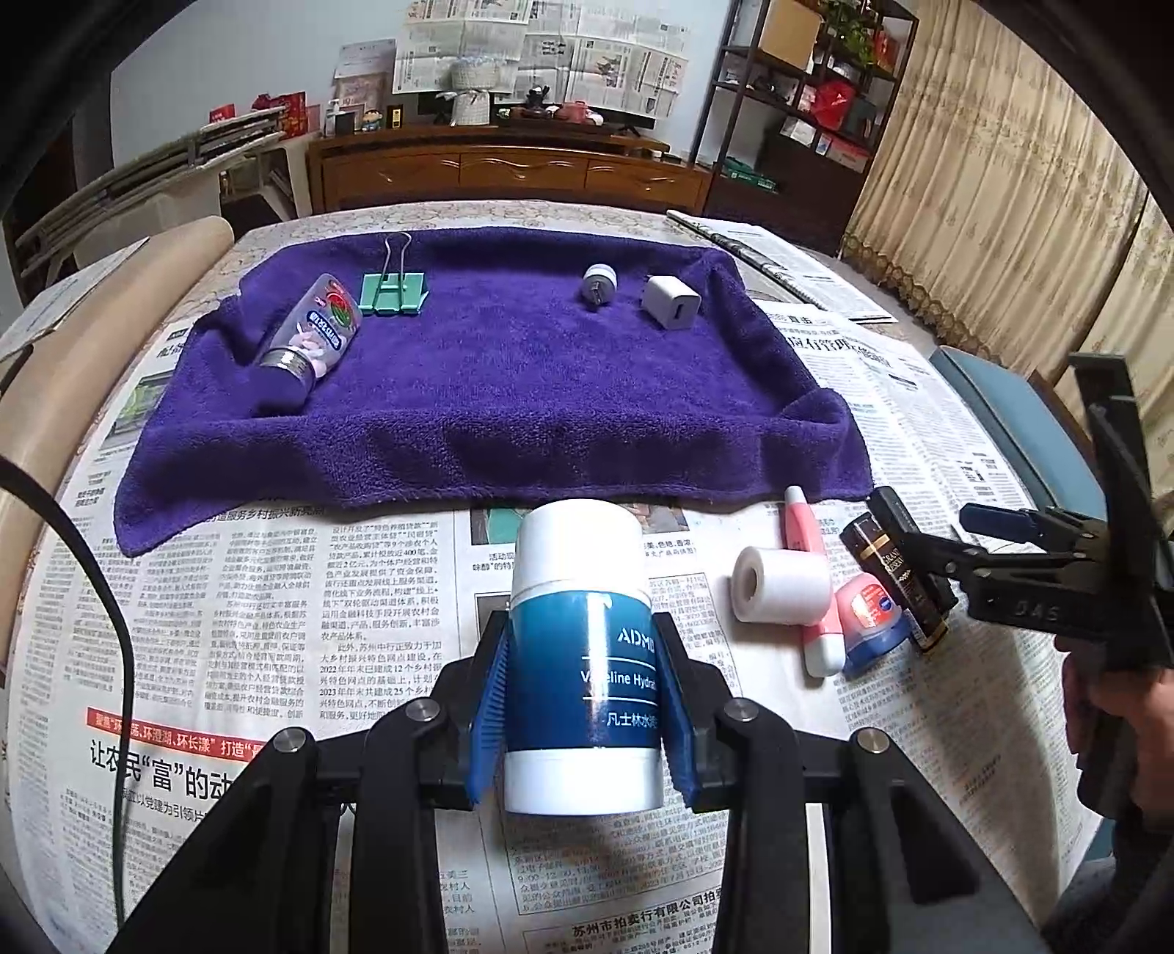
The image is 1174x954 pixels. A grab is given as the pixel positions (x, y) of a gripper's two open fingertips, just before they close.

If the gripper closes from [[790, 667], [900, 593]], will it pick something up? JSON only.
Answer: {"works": false, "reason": "blocked"}

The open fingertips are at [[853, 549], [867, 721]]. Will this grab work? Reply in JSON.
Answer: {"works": true}

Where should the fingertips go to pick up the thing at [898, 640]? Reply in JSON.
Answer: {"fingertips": [[790, 537], [816, 730]]}

